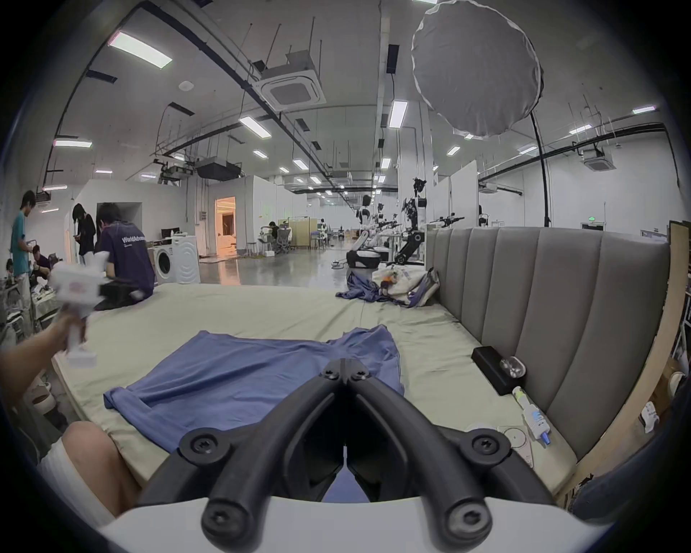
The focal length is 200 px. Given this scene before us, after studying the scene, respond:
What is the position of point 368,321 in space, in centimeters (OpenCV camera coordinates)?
(8.5, 16.2, 72.8)

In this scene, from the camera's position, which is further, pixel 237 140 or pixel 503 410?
pixel 237 140

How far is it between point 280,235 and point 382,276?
21.310 feet

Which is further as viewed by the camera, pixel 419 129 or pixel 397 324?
pixel 419 129

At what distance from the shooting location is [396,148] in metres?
6.032

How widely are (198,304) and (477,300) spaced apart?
1.195 m

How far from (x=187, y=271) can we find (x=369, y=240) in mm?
3652

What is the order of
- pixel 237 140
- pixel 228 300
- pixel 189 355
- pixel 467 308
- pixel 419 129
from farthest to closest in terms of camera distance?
pixel 237 140, pixel 419 129, pixel 228 300, pixel 467 308, pixel 189 355

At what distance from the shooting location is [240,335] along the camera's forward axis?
0.603 metres

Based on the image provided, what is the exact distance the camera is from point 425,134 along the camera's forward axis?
512.1 centimetres

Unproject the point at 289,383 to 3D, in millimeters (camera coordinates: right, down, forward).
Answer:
(-123, 234, 401)

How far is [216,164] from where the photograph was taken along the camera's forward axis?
536.7 centimetres

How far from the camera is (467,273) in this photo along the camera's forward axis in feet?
2.054

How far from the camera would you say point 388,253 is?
16.009 ft

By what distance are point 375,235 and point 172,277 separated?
386.9 centimetres

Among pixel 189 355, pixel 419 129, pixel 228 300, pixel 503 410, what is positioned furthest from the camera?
pixel 419 129

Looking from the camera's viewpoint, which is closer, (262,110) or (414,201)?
(414,201)

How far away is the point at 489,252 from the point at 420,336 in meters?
0.333

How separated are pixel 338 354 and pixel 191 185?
348.71 inches

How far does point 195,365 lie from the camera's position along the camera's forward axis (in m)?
0.410

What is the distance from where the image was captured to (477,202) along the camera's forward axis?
2111mm

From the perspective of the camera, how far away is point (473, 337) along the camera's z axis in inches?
21.77

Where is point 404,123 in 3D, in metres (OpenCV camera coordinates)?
(1.865, -4.837, 5.123)
